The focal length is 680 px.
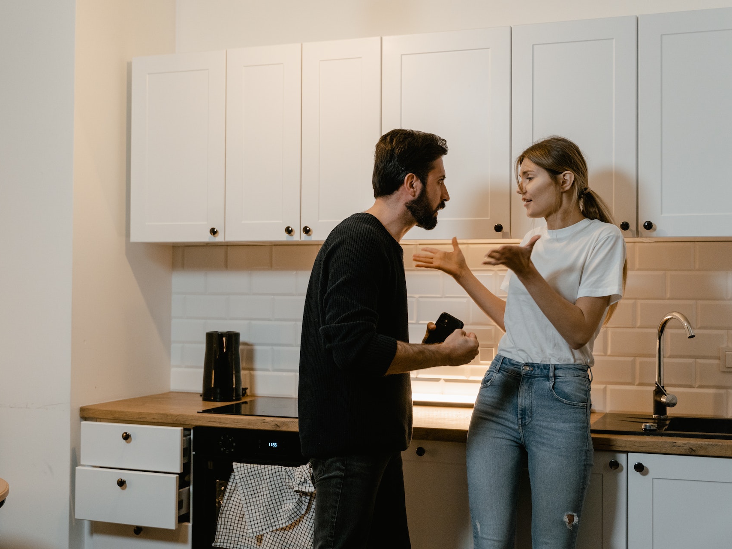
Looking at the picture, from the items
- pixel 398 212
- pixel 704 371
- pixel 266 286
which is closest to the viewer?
pixel 398 212

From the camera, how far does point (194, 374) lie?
3148mm

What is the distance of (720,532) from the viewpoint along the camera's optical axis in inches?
77.0

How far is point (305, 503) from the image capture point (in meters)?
2.28

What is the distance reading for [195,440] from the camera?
2508 mm

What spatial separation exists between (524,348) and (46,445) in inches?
73.5

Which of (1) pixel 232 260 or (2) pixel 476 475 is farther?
(1) pixel 232 260

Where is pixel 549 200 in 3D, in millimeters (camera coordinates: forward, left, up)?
(2047, -554, 225)

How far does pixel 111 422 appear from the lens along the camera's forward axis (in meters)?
2.62

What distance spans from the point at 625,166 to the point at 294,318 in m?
1.51

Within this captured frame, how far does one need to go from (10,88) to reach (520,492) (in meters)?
2.43

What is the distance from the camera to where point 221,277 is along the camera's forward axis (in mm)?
3130

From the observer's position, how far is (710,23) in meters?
2.20

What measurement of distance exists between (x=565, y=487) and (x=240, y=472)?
1114 mm

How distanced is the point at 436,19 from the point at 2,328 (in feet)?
7.05

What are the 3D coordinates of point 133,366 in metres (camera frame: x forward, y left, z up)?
(2.94, 1.00, -0.40)

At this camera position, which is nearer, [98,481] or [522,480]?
[522,480]

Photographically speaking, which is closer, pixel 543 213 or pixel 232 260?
pixel 543 213

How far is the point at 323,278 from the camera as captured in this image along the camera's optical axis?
5.78 feet

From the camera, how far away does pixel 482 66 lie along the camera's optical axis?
2411 millimetres

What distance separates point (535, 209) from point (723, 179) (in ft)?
2.12

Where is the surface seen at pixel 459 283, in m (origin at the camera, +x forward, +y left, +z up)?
(2.19, -0.30, -0.03)

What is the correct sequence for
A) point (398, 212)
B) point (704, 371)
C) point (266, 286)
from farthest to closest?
1. point (266, 286)
2. point (704, 371)
3. point (398, 212)
